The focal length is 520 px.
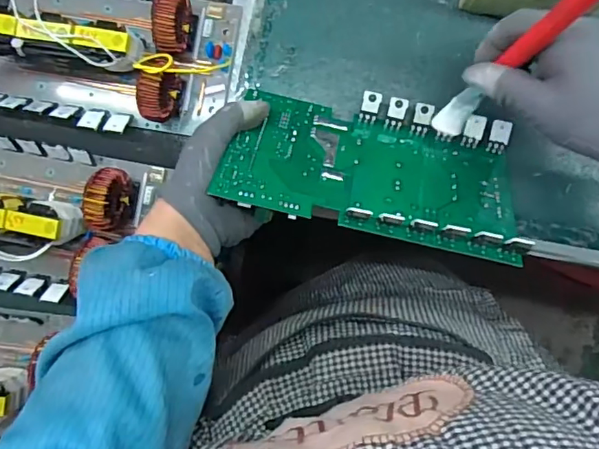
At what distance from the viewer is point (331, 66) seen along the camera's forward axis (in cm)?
45.8

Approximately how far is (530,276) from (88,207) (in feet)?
3.52

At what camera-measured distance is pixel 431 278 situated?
1.838 feet

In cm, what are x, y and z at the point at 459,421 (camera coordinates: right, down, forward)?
(6.8, 8.2, 22.7)

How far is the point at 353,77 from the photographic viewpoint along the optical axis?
458 millimetres

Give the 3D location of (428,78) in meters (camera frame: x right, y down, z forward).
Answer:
(0.116, -0.133, 0.453)

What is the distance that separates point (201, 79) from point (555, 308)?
107.2 cm

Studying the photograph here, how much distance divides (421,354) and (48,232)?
1.001 feet

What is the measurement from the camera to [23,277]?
48.7cm

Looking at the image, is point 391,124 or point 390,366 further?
point 391,124

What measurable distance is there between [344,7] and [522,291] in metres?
0.98

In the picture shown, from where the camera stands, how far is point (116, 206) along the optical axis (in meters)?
0.45

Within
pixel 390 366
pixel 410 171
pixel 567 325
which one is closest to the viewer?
pixel 390 366

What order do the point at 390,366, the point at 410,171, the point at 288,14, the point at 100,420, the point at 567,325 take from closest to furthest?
the point at 100,420, the point at 390,366, the point at 410,171, the point at 288,14, the point at 567,325

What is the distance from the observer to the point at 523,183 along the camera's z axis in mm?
447

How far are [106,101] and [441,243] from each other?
324 millimetres

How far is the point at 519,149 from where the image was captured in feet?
1.45

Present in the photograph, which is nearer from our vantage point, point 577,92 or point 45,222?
point 577,92

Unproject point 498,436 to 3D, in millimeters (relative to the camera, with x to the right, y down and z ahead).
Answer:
(80, 83, 213)

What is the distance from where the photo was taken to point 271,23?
46.0 cm

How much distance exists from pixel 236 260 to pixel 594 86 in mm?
801

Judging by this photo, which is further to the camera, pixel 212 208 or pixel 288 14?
pixel 288 14

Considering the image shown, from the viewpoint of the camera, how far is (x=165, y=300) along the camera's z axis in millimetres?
321
